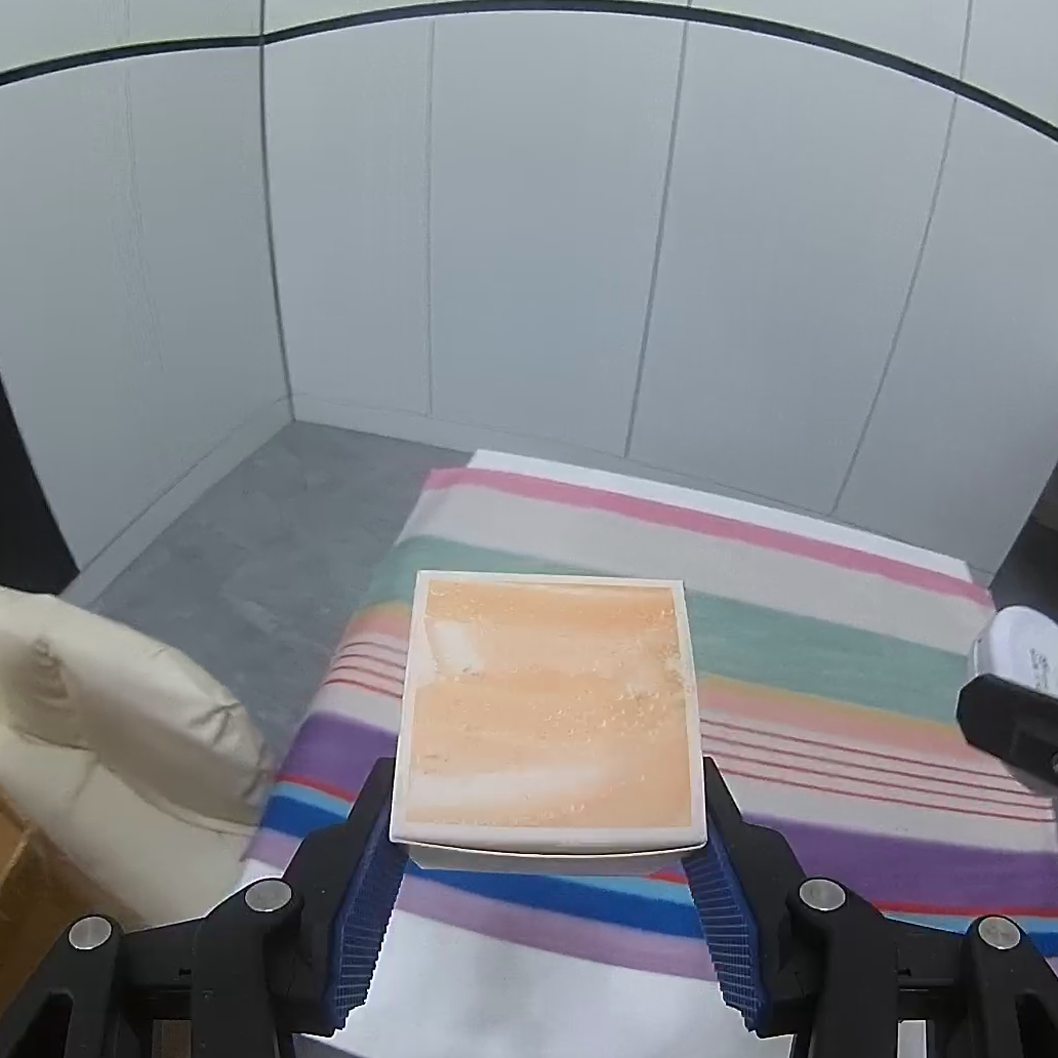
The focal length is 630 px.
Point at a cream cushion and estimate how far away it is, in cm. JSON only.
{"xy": [95, 725], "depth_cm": 35.7}
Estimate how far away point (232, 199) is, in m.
1.030
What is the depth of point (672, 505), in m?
0.592
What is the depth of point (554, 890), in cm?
33.1
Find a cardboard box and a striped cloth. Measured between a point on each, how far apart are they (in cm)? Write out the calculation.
Cardboard box: pixel (552, 738), depth ≈ 10.0 cm
Striped cloth: pixel (830, 641), depth ≈ 48.0 cm
Offset across the image ≈ 23.9 cm
Depth offset = 48.0 - 10.0 = 38.0 cm
Straight-line distance = √(offset across the image² + depth offset²) = √(23.9² + 38.0²) = 44.9 cm
